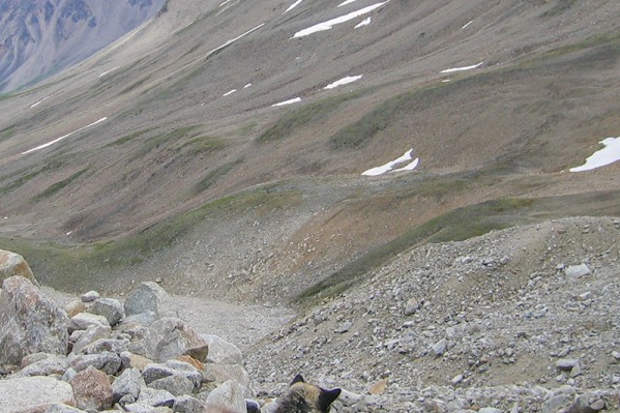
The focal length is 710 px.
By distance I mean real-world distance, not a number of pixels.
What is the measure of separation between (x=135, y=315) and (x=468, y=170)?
121 ft

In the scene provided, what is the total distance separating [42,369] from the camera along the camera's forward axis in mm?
12190

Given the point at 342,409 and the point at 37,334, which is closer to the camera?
the point at 37,334

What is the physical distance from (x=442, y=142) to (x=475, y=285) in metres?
35.0

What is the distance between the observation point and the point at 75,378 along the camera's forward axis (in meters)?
11.2

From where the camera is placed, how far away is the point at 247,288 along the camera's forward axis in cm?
4615

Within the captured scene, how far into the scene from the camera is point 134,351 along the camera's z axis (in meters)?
15.8

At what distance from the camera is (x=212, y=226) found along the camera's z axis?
54512 millimetres

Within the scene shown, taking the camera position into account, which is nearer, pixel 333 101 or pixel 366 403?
pixel 366 403

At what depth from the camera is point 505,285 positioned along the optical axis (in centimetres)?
2692

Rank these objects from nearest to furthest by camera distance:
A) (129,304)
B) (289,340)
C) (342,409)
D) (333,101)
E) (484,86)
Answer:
(342,409), (129,304), (289,340), (484,86), (333,101)

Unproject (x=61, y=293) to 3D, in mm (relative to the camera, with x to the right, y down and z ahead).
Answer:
(-19451, 6870, 53631)

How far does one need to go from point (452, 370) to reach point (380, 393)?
2762 millimetres

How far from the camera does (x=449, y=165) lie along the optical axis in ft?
190

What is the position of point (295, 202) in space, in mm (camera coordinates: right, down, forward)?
(-1216, -313, 52821)

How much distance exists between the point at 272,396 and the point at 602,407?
6.87m

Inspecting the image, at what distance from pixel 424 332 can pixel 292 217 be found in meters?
26.7

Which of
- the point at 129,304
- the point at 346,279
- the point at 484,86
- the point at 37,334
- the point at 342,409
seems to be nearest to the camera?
the point at 37,334

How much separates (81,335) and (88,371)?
4585 millimetres

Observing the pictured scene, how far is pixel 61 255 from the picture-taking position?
203 ft

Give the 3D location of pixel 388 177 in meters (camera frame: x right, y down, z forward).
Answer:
(5.68, -2.21, 55.15)

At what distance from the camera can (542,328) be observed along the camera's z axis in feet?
68.8
